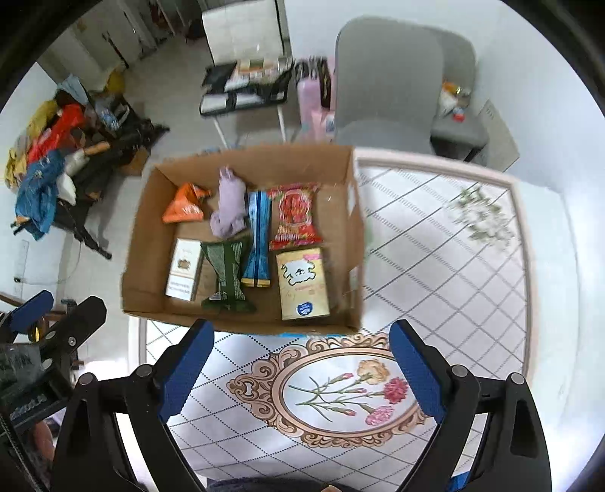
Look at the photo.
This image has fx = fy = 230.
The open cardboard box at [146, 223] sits 32 cm from the camera.
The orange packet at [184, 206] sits 35 cm from the camera.
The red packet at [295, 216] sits 35 cm from the camera.
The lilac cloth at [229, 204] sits 35 cm from the camera.
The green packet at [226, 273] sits 32 cm from the camera.
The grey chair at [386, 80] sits 58 cm from the camera.
